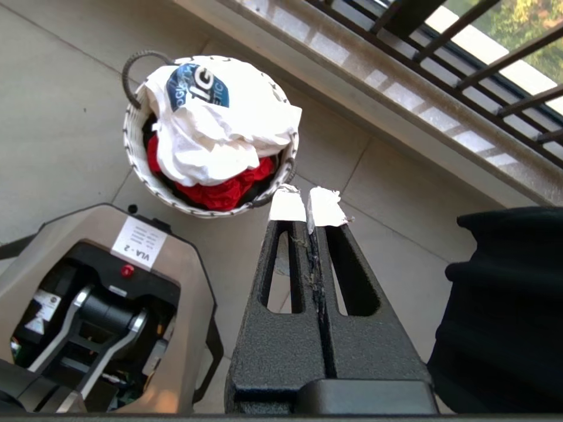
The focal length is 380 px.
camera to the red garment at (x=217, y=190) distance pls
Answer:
Somewhere near 0.838 m.
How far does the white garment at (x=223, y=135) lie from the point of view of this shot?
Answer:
The camera is 0.768 m from the white garment at (x=223, y=135).
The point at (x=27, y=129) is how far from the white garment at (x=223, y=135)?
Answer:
Around 0.780 m.
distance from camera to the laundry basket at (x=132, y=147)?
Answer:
That's 0.855 m.
